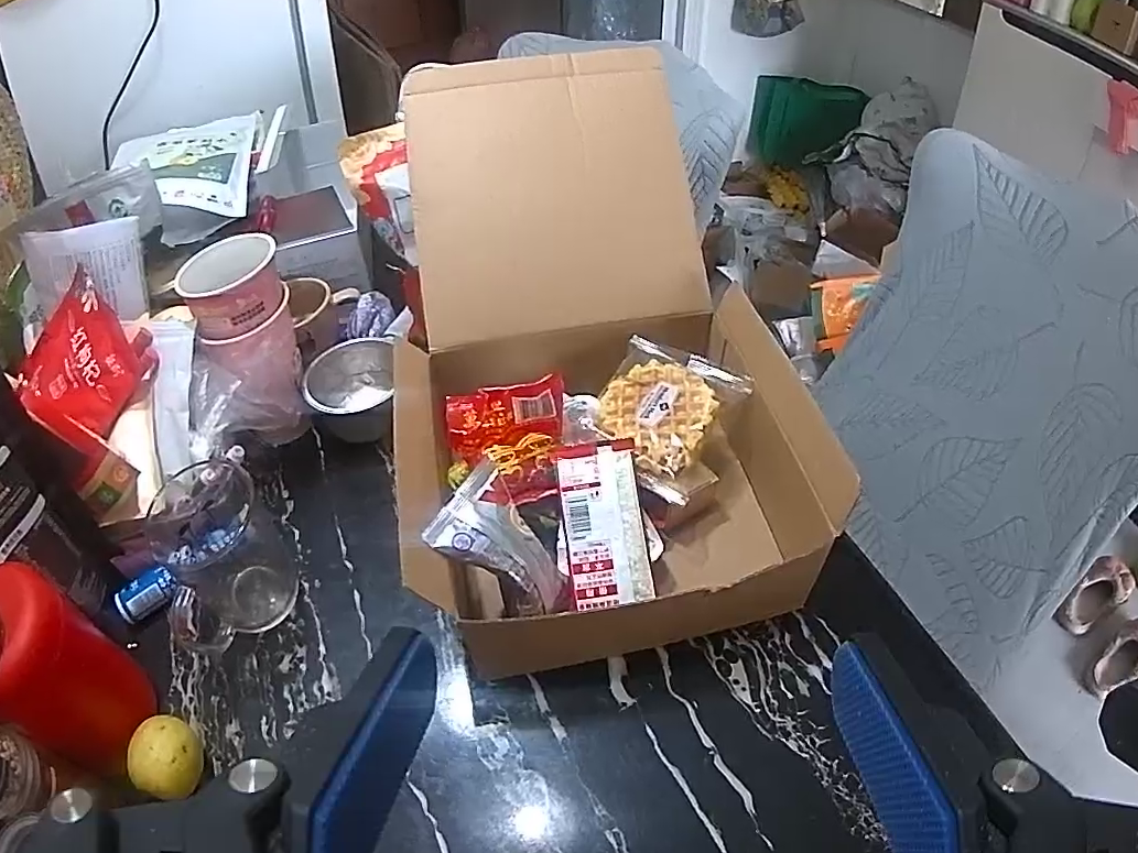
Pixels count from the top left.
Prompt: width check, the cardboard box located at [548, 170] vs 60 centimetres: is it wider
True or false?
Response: false

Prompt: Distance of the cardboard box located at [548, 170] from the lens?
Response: about 51.0 centimetres

